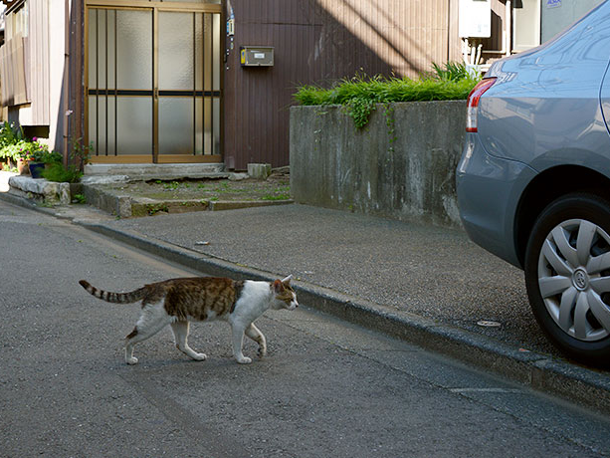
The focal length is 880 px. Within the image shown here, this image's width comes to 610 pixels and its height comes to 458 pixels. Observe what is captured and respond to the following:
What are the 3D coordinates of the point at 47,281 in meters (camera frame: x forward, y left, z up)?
(7.68, 2.24, -0.45)

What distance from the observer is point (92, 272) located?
8.29m

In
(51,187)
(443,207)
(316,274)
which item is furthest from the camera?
(51,187)

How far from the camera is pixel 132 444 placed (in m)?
3.68

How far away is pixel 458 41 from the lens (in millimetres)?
16898

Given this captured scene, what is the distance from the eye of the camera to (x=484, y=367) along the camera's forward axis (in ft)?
16.2

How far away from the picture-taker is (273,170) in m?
16.2

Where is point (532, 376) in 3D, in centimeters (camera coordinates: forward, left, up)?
(456, -118, -76)

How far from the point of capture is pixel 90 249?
9937 millimetres

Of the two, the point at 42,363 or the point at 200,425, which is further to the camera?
the point at 42,363

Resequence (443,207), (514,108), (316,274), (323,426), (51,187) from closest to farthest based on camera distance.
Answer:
(323,426)
(514,108)
(316,274)
(443,207)
(51,187)

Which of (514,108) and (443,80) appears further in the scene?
(443,80)

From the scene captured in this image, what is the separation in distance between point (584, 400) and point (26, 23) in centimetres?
1921

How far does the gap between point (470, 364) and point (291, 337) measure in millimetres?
1277

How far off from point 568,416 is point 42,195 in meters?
12.5

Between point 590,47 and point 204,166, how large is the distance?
1238 cm

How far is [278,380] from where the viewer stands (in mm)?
4711

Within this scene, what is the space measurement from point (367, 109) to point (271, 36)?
19.4 ft

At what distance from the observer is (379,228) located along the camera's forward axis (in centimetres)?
985

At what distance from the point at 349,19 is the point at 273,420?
44.1 feet

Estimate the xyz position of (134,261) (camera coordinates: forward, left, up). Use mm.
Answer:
(9169, 1768, -336)

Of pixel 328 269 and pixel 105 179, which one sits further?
pixel 105 179

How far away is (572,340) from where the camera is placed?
14.5 ft
